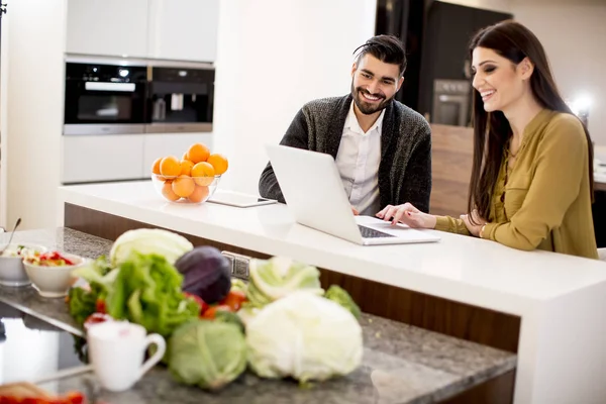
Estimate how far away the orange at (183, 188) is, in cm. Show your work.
Edges: (171, 185), (195, 185)
True size: about 7.6 cm
Size in pixels = 195 - 171 = 24 px
Focal length: about 870 px
Depth = focal length * true size / size in pixels = 870 * 7.6 / 24 = 275.5 cm
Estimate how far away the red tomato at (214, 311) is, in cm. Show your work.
Edges: (201, 317), (229, 306)
True size: about 5.9 cm
Size in pixels = sqrt((229 - 201)^2 + (317 - 306)^2) = 30 px
Depth = focal length * true size / size in pixels = 870 * 5.9 / 30 = 171.1 cm
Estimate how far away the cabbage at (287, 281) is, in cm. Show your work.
Edges: (247, 284), (319, 276)
True size: about 14.7 cm
Size in pixels = sqrt((319 - 247)^2 + (284 - 276)^2) = 72 px
Depth = focal length * true size / size in pixels = 870 * 14.7 / 72 = 177.6 cm
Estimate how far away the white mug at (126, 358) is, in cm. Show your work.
Edges: (88, 348), (166, 348)
True size: about 13.2 cm
Size in pixels = 166 - 88 = 78 px
Depth = focal length * true size / size in pixels = 870 * 13.2 / 78 = 147.2 cm
